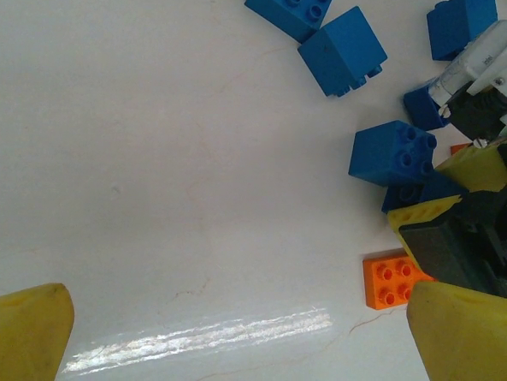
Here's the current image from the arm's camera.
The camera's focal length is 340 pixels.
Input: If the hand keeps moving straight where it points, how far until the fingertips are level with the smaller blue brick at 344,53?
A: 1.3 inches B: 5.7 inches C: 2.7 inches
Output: B
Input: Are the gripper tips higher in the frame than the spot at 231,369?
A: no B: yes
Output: B
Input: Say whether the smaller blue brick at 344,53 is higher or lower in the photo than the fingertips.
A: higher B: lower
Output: A
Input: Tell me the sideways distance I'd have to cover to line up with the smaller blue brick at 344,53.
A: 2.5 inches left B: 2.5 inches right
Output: B
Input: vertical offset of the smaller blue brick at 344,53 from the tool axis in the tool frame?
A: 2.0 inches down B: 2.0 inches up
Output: B
